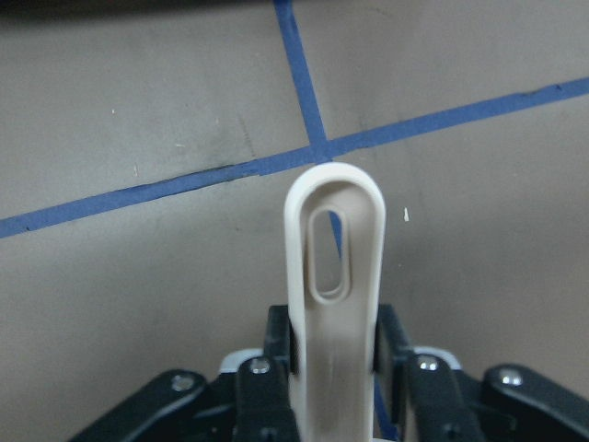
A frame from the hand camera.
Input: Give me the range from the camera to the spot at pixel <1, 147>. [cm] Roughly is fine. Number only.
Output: 24
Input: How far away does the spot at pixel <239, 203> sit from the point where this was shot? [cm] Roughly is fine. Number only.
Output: 25
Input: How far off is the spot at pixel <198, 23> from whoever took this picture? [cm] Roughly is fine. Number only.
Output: 24
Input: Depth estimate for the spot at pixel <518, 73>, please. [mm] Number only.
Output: 251
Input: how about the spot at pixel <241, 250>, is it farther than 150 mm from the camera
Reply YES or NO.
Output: YES
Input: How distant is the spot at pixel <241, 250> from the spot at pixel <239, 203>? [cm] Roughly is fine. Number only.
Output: 3
